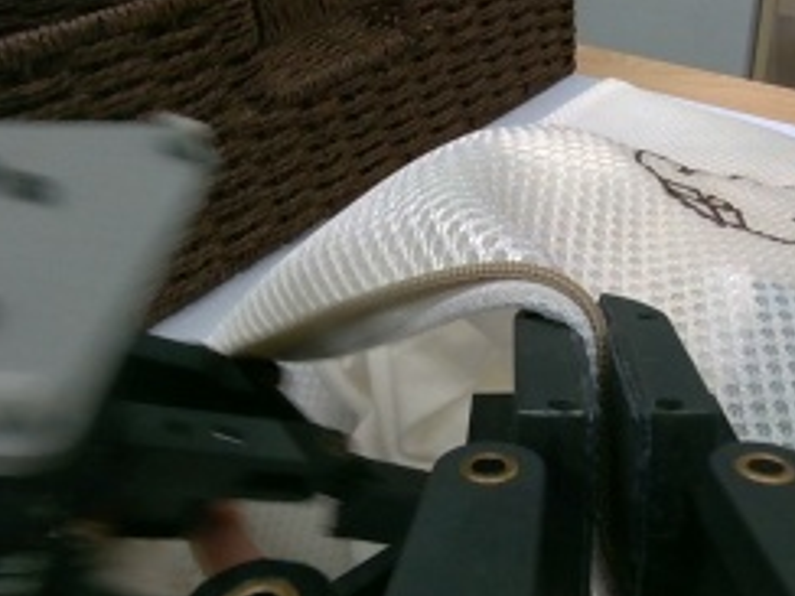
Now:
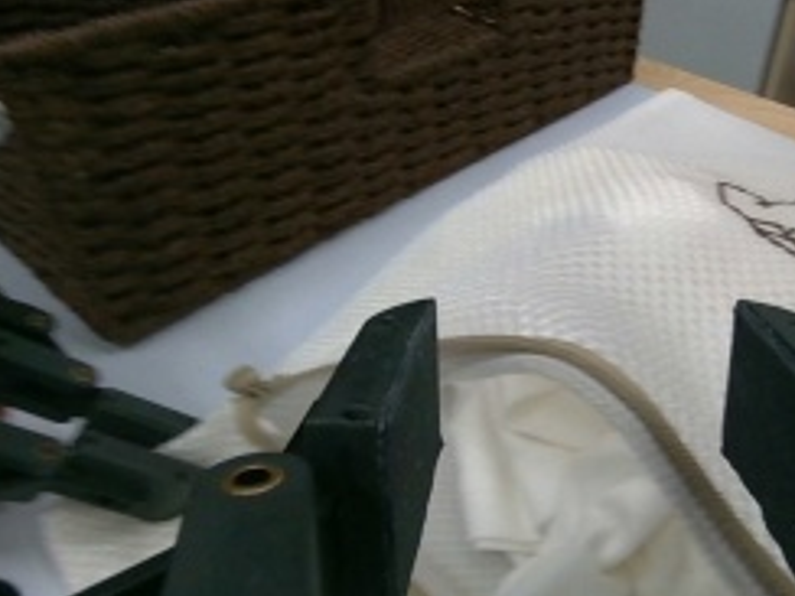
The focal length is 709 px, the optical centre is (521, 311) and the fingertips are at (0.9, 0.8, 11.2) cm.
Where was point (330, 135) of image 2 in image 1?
[224, 160]
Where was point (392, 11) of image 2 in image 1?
[273, 23]
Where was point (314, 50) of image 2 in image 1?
[187, 72]
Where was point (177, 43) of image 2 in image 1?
[19, 80]
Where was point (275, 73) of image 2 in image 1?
[145, 101]
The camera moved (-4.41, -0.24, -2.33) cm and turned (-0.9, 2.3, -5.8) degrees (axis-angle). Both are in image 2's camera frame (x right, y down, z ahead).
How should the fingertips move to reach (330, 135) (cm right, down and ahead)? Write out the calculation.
Same point in image 1: (224, 160)
Lens distortion: small
Corrected for the turn = (224, 160) rotated by (0.9, -2.3, 5.8) degrees = (207, 114)
Parallax in x = 207 − 330 = -123 px
Pixels from centre = 207 − 521 = -314 px
Depth = (focal length × move right − pixels from centre × move ahead) ÷ parallax = (709 × (-4.41) − (-314) × (-2.33)) ÷ (-123) = (-3126.69 − 731.62) ÷ (-123) = -3858.31 ÷ (-123) = 31.4 cm
Right of the camera = (x − centre x) × depth ÷ focal length = (330 − 521) × 31.4 ÷ 709 = -8.5 cm
Down from the camera = (y − centre y) × depth ÷ focal length = (135 − 311) × 31.4 ÷ 709 = -7.8 cm
From the fingertips = (right, down, depth) − fingertips = (-8.5, -7.8, 31.4) − (0.9, 0.8, 11.2) = (-9.4, -8.6, 20.2) cm
Is that point where the fingertips would close? no
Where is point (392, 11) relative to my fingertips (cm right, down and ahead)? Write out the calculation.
Same point in image 1: (273, 23)
Lens distortion: small
Corrected for the turn = (273, 23) rotated by (0.9, -2.3, 5.8) degrees = (271, -20)
Parallax in x = 271 − 392 = -121 px
Pixels from centre = 271 − 521 = -250 px
Depth = (focal length × move right − pixels from centre × move ahead) ÷ parallax = (709 × (-4.41) − (-250) × (-2.33)) ÷ (-121) = (-3126.69 − 582.5) ÷ (-121) = -3709.19 ÷ (-121) = 30.7 cm
Right of the camera = (x − centre x) × depth ÷ focal length = (392 − 521) × 30.7 ÷ 709 = -5.6 cm
Down from the camera = (y − centre y) × depth ÷ focal length = (11 − 311) × 30.7 ÷ 709 = -13.0 cm
From the fingertips = (right, down, depth) − fingertips = (-5.6, -13.0, 30.7) − (0.9, 0.8, 11.2) = (-6.5, -13.8, 19.5) cm
Is that point where the fingertips would close? no
